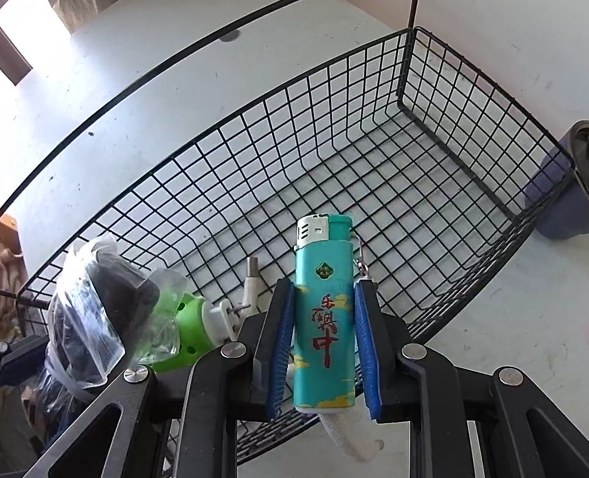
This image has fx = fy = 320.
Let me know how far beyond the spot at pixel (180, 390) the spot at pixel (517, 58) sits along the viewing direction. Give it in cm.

approx. 19.5 cm

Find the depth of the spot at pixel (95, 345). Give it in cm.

approx. 10.5 cm

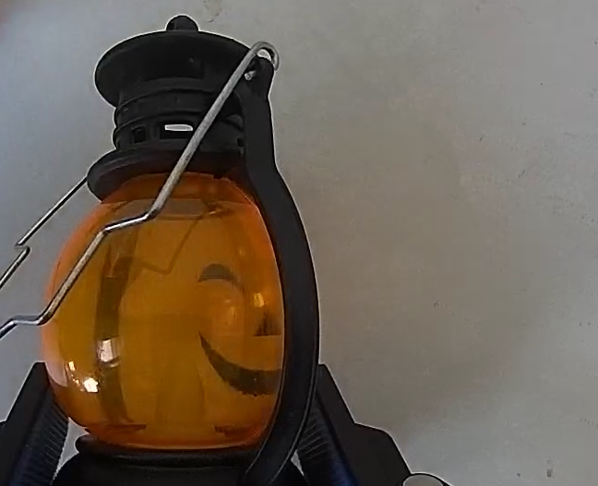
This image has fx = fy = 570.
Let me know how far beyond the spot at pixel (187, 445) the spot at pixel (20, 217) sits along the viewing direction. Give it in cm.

approx. 5.4 cm

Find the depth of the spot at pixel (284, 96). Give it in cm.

approx. 15.1 cm

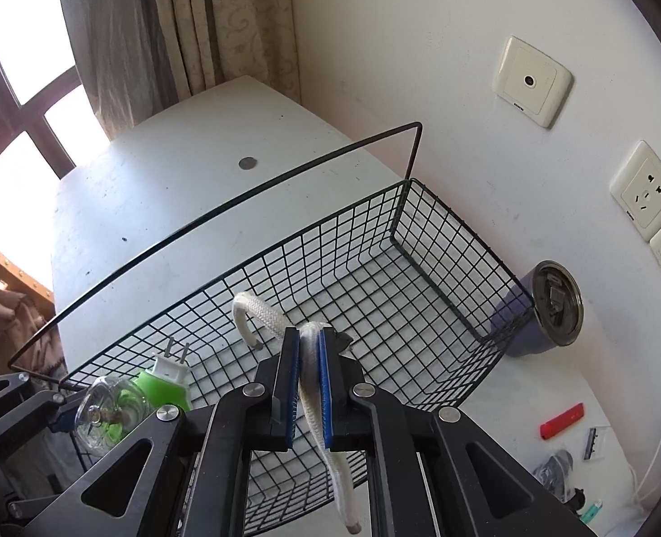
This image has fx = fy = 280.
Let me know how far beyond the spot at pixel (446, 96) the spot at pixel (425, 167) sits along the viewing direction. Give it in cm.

approx. 11.6 cm

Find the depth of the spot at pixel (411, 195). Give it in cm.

approx. 33.0 cm

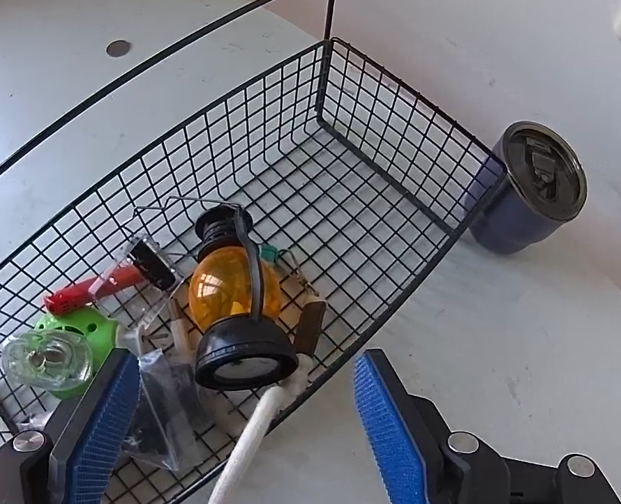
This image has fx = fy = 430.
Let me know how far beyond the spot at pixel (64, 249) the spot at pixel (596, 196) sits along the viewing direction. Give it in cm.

approx. 10.9 cm

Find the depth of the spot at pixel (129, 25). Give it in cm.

approx. 36.8 cm

